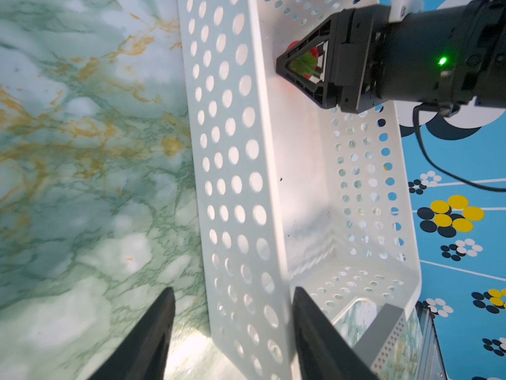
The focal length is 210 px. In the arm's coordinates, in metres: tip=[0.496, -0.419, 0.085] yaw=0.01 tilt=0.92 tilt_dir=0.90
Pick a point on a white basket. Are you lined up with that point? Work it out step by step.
White basket: at (254, 254)
Spot straight below the gripper: (173, 275)
Error right in the picture ≈ 0.012 m
Error up in the picture ≈ 0.018 m
Picture right, in the arm's axes = (cos(yaw), sin(yaw)) = (cos(0.01), sin(0.01)) = (1.000, 0.010)
Picture up, in the arm's axes = (-sin(yaw), cos(yaw)) = (-0.010, 1.000)
Move = error right * picture right + error up * picture up = 0.012 * (1.000, 0.010) + 0.018 * (-0.010, 1.000) = (0.012, 0.018) m
Goal = tip + move = (0.496, -0.419) + (0.012, 0.018) = (0.508, -0.401) m
Length of the move = sqrt(0.012^2 + 0.018^2) = 0.022 m
Lined up (within 0.02 m)? 0.022 >= 0.02, so no
